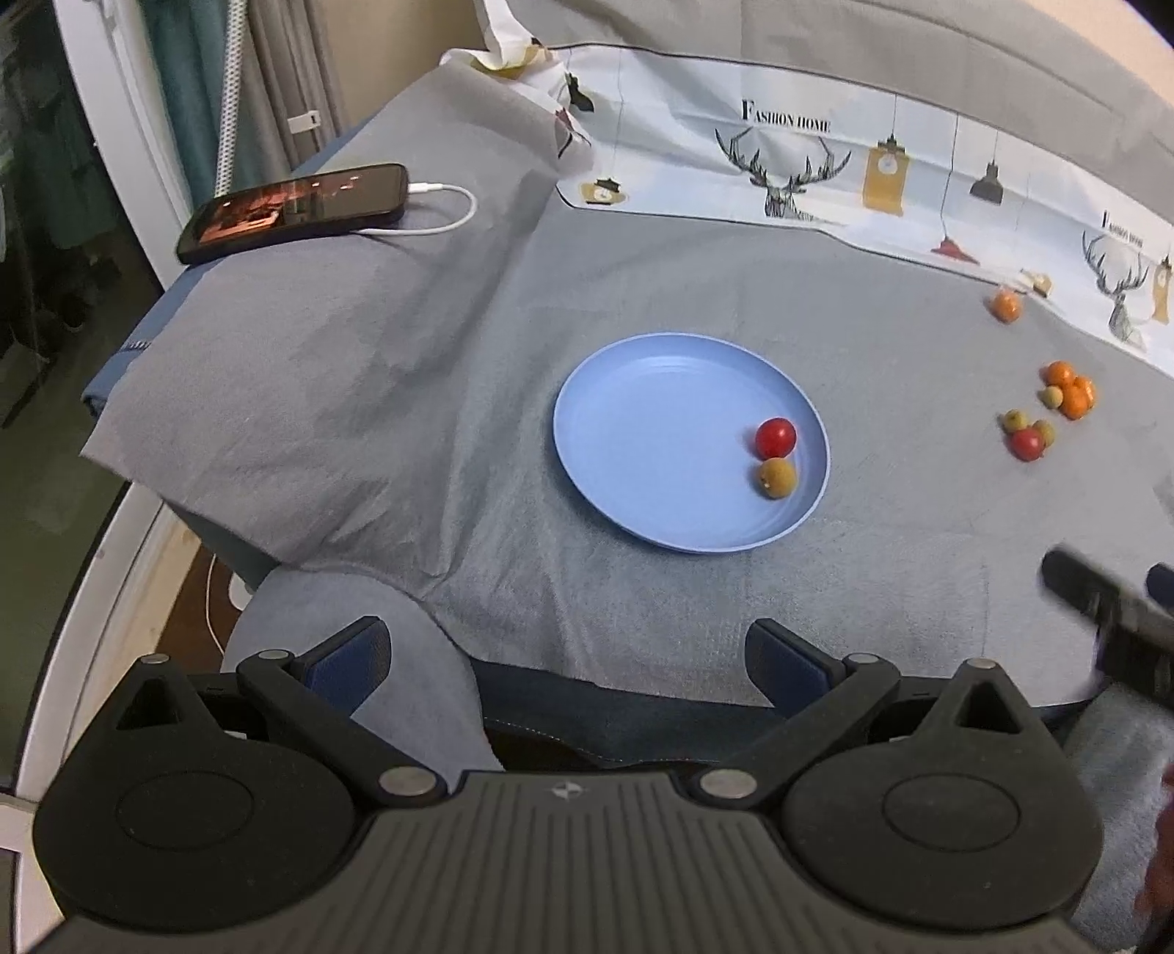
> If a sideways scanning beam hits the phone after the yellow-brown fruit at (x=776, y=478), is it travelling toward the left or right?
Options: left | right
left
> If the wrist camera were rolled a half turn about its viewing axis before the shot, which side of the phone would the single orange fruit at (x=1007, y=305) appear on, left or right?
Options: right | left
left
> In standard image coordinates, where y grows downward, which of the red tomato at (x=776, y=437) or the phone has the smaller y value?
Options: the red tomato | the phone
the phone
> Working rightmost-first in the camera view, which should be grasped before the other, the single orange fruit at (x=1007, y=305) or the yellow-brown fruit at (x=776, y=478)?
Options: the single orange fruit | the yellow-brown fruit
the single orange fruit
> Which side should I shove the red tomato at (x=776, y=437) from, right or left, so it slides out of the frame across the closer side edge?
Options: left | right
left
